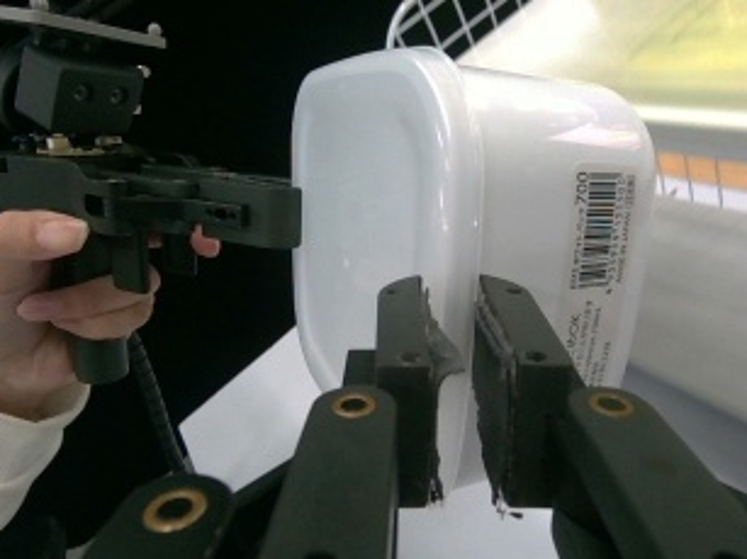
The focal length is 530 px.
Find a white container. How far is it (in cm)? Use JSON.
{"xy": [473, 171], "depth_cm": 11.3}
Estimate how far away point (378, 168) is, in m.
0.155
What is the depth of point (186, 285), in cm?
114.9
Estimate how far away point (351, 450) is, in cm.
6.1
